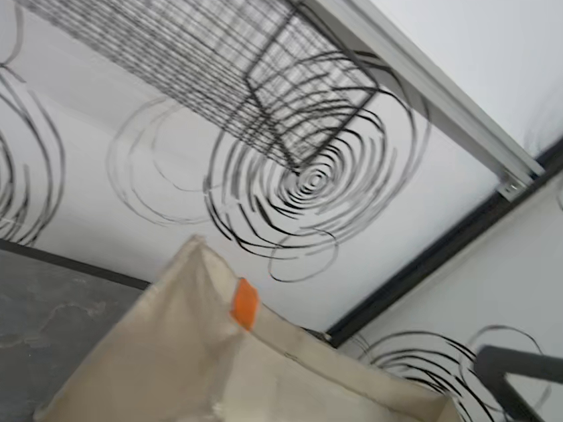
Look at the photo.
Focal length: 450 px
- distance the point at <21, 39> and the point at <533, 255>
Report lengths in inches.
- They're about 30.3 inches apart.
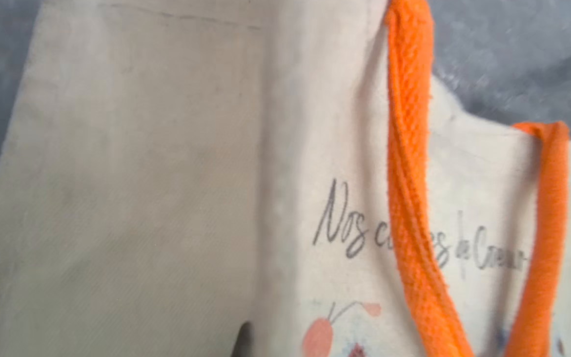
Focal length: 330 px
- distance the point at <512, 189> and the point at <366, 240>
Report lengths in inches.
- They're about 4.6 inches apart.
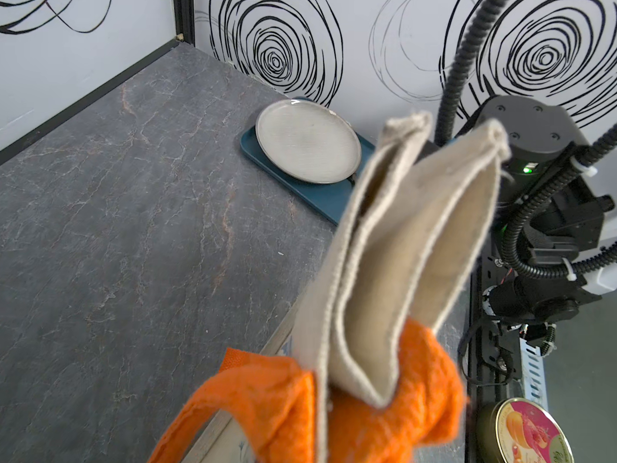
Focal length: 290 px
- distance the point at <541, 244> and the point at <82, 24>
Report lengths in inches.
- They're about 26.6 inches apart.
